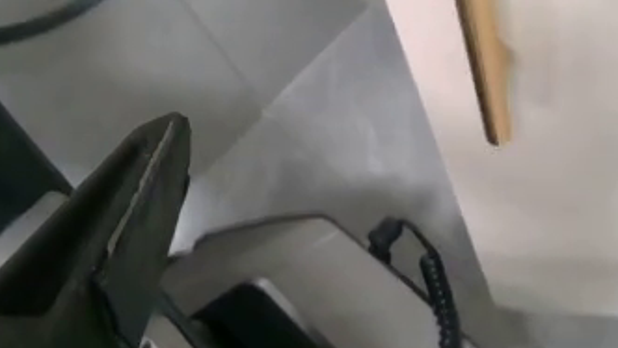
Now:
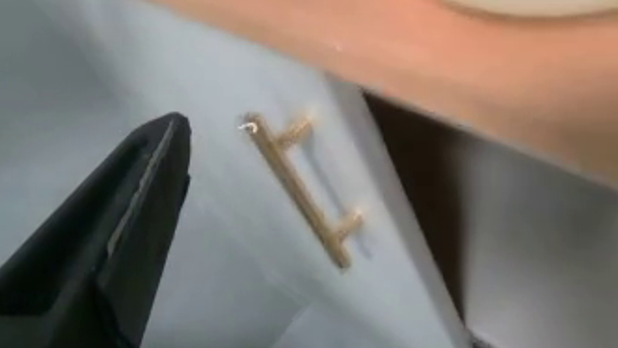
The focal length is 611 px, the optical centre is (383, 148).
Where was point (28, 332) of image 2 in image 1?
on the gripper
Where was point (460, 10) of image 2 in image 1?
out of view
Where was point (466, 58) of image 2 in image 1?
out of view
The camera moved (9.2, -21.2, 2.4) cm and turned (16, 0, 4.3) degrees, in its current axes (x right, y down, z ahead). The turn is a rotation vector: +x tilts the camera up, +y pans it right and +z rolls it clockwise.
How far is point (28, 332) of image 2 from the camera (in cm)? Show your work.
In image 1: it moves with the camera, so can't triangulate
Estimated depth: about 7.0 cm
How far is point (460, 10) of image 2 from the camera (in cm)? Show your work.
In image 1: out of view, so can't triangulate
Estimated depth: about 19.0 cm
